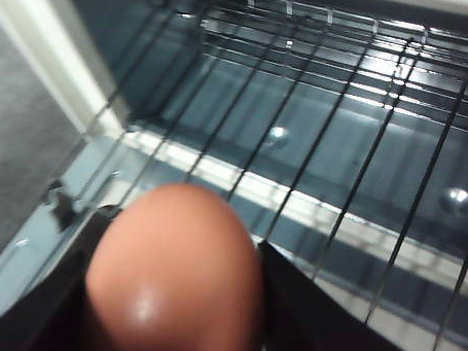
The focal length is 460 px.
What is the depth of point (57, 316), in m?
0.090
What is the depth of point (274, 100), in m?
0.299
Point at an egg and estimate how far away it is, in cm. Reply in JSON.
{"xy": [172, 321], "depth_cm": 8.8}
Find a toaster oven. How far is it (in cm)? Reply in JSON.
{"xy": [322, 99], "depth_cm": 29.0}
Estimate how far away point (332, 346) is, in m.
0.075
